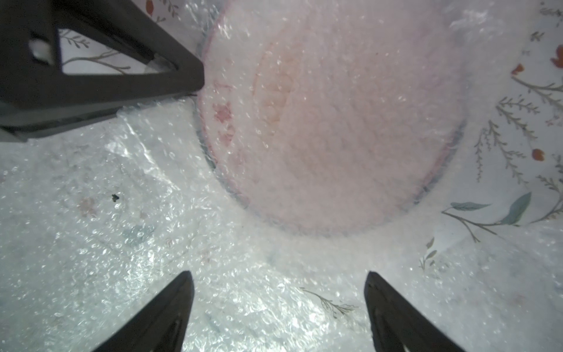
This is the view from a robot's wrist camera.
depth at the spot at pixel (219, 127)	153 mm
closer to viewer the spot at pixel (82, 281) vs the spot at pixel (452, 76)	the spot at pixel (452, 76)
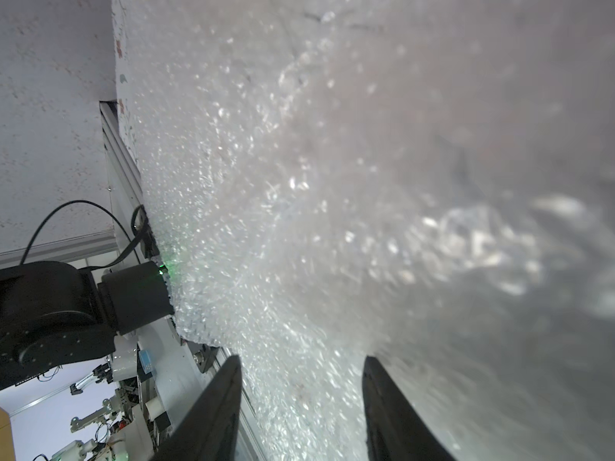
depth at the spot at pixel (346, 397)	138 mm
closer to viewer the spot at pixel (398, 58) vs the spot at pixel (253, 20)	the spot at pixel (398, 58)
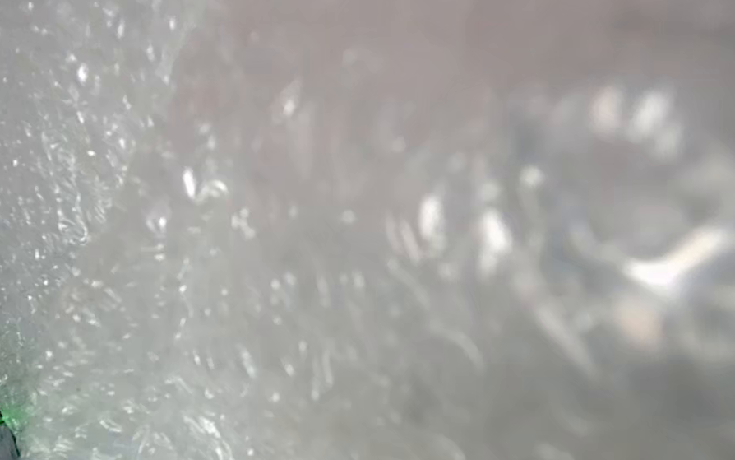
depth at the spot at pixel (637, 452)	74 mm
closer to viewer the spot at pixel (238, 323) vs the spot at pixel (491, 441)	the spot at pixel (491, 441)
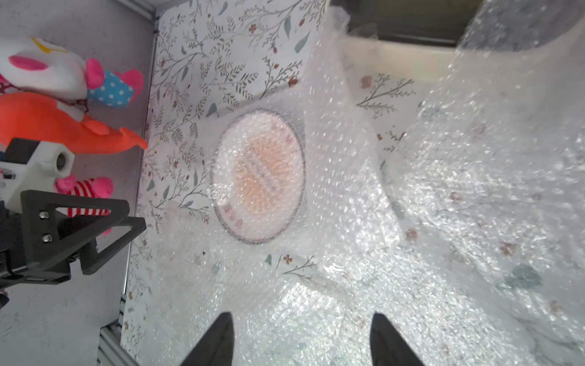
depth at the spot at pixel (301, 249)	331 mm
closer to viewer the spot at pixel (269, 288) vs the spot at pixel (157, 226)	the spot at pixel (269, 288)
